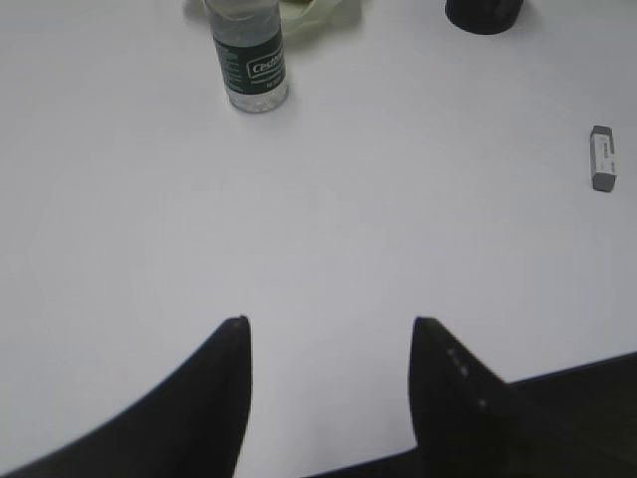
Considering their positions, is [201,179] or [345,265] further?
[201,179]

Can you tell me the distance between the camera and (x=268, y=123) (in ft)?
1.499

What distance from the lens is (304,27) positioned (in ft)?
1.716

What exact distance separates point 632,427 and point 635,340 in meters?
0.060

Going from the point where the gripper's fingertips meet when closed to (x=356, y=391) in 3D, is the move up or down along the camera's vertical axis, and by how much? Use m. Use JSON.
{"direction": "down", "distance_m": 0.078}

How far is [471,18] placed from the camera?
0.515 metres

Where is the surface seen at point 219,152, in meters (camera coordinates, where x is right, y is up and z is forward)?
(-0.089, 0.061, 0.439)

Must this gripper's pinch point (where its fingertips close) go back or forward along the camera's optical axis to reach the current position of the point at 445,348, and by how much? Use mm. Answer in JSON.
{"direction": "back", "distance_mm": 21}

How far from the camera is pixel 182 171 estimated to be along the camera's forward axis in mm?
428

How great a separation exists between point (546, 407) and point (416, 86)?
304 mm

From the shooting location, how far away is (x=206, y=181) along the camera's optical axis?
422 mm

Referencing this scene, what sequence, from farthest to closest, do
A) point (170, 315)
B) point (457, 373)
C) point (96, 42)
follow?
point (96, 42) → point (170, 315) → point (457, 373)

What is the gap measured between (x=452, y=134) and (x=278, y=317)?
0.231 m

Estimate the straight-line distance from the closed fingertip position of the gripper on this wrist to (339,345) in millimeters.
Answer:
230

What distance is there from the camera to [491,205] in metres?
0.406

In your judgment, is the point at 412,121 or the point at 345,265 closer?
the point at 345,265

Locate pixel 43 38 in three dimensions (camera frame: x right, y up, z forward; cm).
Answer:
(-29.3, 19.5, 52.6)

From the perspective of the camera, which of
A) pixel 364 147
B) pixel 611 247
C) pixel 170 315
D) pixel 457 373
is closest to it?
pixel 457 373

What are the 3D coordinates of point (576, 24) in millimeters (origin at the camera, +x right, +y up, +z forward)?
(276, 211, 529)

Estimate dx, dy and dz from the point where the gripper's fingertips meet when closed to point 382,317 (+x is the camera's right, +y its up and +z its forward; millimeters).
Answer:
(44, -34, 235)

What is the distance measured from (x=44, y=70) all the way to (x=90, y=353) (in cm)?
31.3

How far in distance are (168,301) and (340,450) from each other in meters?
0.160

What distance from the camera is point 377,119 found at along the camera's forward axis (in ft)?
1.504

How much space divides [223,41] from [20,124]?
0.706 ft

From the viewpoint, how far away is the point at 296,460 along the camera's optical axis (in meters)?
0.305

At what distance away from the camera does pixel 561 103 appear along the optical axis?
0.467m
